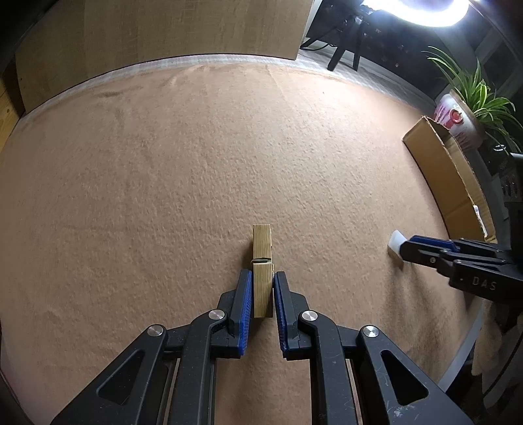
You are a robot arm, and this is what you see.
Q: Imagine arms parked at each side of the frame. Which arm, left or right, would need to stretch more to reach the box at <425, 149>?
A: left
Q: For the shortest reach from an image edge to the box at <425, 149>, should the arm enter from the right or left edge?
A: right
